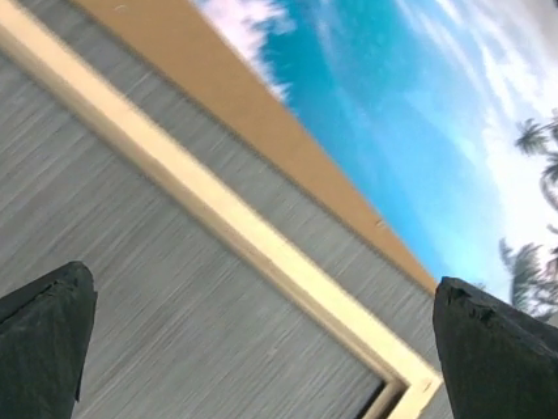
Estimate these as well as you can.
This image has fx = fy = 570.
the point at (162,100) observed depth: 0.311m
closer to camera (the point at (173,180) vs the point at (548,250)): the point at (173,180)
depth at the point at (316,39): 0.333m
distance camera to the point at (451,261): 0.339m
